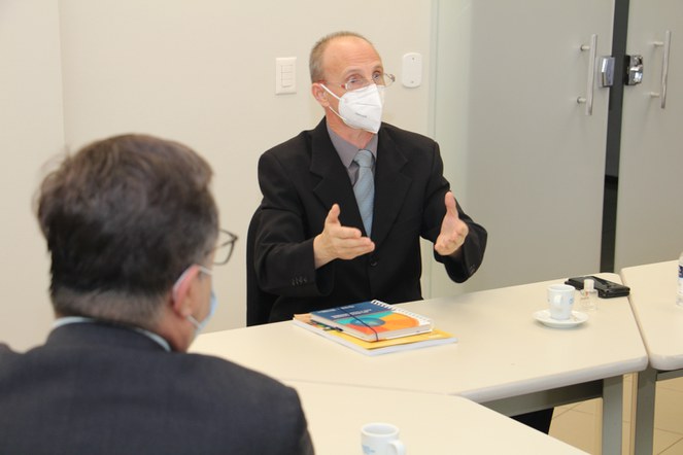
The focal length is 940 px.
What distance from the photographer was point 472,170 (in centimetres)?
429

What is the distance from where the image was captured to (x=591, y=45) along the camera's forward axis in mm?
4258

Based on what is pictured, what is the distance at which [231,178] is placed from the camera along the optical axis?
11.9ft

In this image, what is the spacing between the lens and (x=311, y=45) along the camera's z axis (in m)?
3.72

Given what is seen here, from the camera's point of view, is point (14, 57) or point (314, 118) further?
point (314, 118)

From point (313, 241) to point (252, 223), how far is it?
298mm

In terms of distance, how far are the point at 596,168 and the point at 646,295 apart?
6.42ft

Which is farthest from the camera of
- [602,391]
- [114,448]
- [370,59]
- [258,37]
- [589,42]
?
[589,42]

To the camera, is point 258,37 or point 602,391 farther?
point 258,37

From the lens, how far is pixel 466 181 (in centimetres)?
430

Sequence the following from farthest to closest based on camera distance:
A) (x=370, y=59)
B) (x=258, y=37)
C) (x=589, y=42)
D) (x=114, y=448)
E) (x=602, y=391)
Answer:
1. (x=589, y=42)
2. (x=258, y=37)
3. (x=370, y=59)
4. (x=602, y=391)
5. (x=114, y=448)

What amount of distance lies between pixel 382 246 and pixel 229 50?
1.26 meters

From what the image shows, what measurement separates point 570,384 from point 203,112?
197 centimetres

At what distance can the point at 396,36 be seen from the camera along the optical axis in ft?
13.0

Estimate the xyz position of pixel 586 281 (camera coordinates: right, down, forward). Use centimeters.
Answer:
(66, 15, 255)

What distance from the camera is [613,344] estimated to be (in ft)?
7.10

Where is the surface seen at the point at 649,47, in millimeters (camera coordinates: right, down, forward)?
(1452, -847, 4449)

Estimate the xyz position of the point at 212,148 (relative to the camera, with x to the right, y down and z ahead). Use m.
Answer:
(-0.49, -0.30, 3.57)

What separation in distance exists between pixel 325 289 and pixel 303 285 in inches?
3.3

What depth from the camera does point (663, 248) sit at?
4.77m

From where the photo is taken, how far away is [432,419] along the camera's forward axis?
1.73 m

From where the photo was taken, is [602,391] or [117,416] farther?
[602,391]

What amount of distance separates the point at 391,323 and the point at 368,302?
0.79ft
